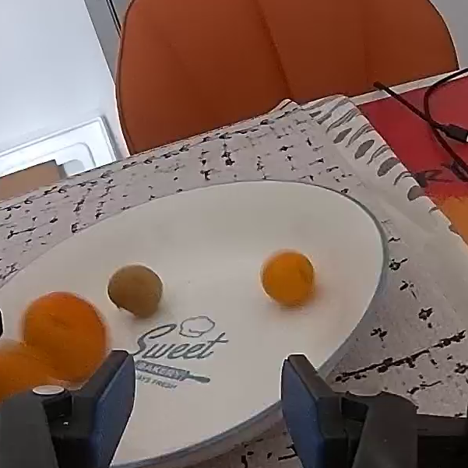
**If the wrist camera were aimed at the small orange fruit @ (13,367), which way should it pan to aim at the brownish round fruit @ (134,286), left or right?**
Right

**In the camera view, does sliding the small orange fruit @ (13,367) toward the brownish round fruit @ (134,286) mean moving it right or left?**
Right

